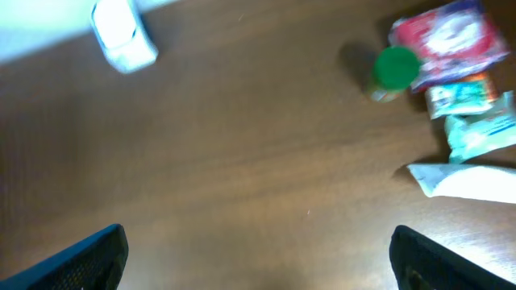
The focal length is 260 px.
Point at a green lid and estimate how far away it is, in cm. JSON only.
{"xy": [398, 64], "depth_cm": 40.7}
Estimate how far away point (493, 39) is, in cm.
41.6
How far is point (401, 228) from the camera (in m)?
0.089
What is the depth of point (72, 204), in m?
0.562
